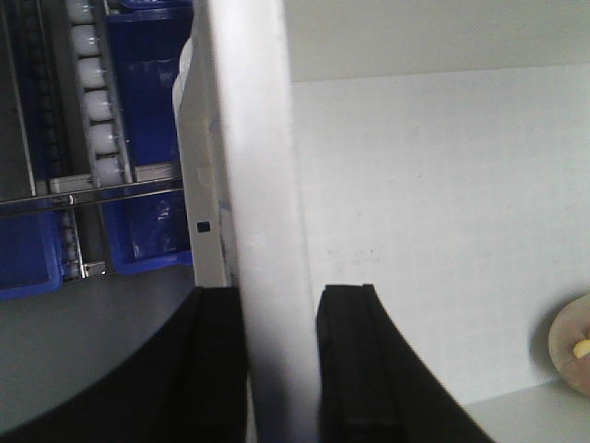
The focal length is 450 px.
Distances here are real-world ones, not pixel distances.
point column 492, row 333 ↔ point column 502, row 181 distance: 4.7 in
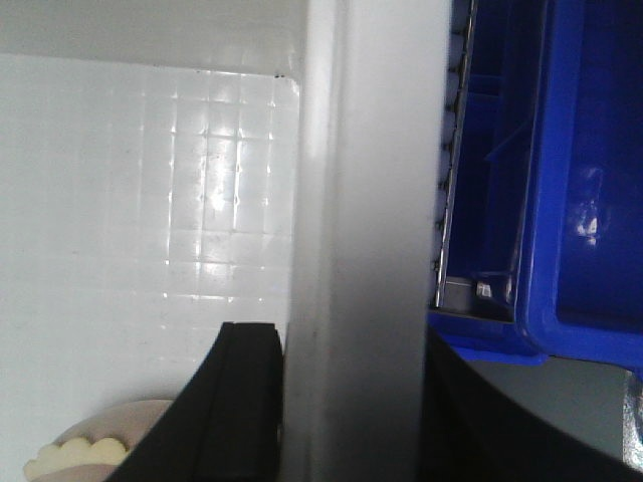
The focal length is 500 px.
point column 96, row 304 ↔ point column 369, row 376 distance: 9.8 in
